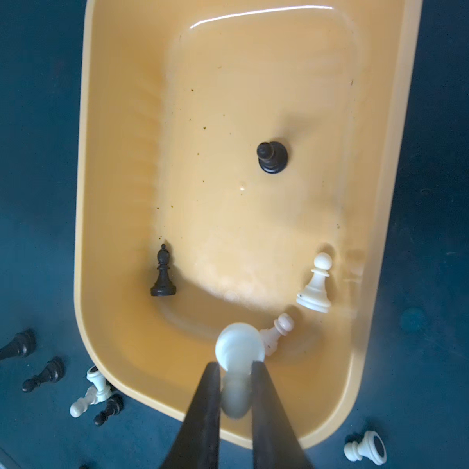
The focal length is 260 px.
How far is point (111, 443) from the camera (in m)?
0.258
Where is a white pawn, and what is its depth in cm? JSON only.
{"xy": [314, 298], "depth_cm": 16.2}
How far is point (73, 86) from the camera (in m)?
0.252
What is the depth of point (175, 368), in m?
0.173
